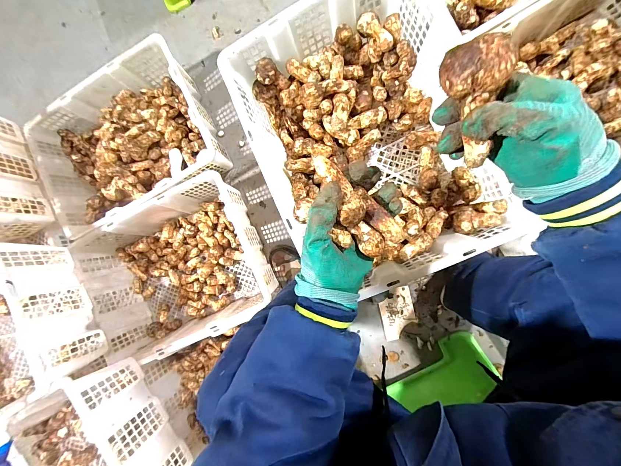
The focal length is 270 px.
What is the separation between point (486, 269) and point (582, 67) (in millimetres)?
512

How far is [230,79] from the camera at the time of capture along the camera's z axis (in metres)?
0.46

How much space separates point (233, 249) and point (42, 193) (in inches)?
19.52

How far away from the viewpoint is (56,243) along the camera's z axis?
2.387ft

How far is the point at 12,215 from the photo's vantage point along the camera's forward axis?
0.59 meters

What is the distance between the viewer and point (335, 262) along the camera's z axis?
268 mm

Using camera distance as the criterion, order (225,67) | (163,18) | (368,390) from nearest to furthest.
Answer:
(368,390) < (225,67) < (163,18)

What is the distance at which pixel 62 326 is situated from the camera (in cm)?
63.8

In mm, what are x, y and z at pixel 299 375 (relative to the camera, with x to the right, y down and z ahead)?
(-11, 133, 252)

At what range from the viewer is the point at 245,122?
456 millimetres

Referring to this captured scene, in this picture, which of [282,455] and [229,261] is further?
[229,261]

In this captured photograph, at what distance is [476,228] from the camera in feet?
1.48

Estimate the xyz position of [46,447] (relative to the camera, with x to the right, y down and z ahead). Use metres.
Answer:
(-0.700, 0.566, 0.712)

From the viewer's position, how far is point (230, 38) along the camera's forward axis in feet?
2.58

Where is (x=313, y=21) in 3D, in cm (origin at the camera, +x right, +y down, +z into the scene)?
(0.5, -36.6, 46.6)

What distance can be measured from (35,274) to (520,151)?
89.2 cm

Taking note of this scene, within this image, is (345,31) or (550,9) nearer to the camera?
(345,31)

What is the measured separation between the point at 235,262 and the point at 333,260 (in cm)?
58.0

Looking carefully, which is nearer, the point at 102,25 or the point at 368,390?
the point at 368,390

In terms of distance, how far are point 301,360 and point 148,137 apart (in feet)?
2.27

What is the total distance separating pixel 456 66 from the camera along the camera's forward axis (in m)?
0.20

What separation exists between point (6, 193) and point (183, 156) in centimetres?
37.3

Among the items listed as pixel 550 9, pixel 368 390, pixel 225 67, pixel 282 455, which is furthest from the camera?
pixel 550 9
